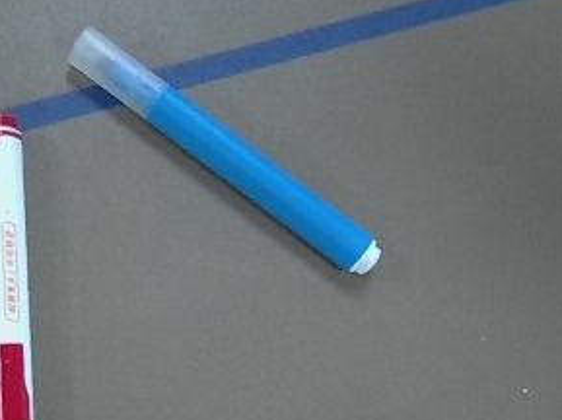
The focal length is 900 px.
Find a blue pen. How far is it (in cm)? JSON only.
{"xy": [170, 111], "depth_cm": 32.4}
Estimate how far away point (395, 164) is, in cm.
34.8
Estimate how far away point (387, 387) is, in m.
0.332
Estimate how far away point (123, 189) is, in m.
0.329
